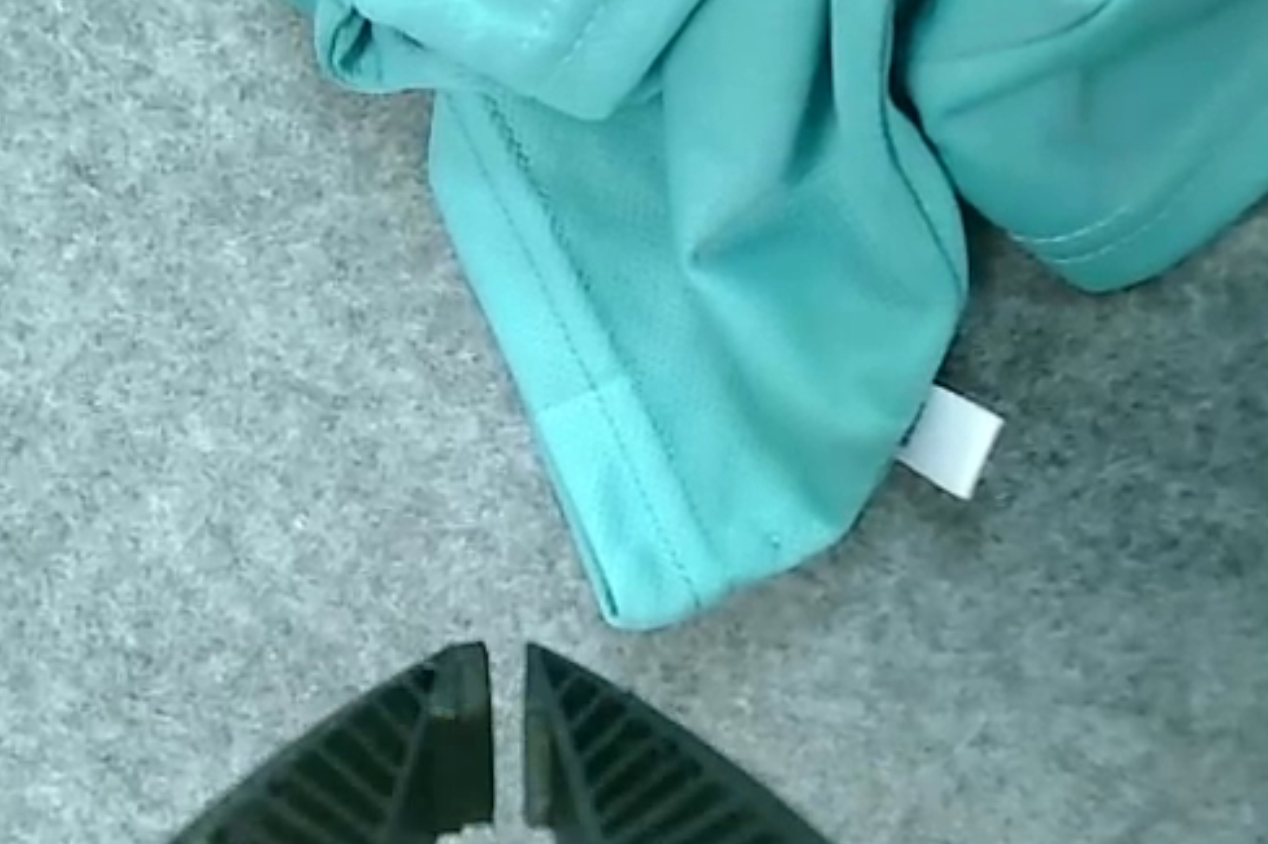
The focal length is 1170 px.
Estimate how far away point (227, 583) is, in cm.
22.0
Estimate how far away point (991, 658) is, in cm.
19.3
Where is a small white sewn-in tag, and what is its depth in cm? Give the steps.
Pixel: (949, 445)
Endpoints: (931, 482), (971, 401)
Apparent span = sqrt((971 - 931)^2 + (482 - 401)^2) = 90 px
Physical span ≈ 1.4 cm
Distance = focal length * physical span / apparent span = 1170 * 1.4 / 90 = 18.2 cm
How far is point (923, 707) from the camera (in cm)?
19.7
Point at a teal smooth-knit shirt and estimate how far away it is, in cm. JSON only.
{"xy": [767, 242], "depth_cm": 17.8}
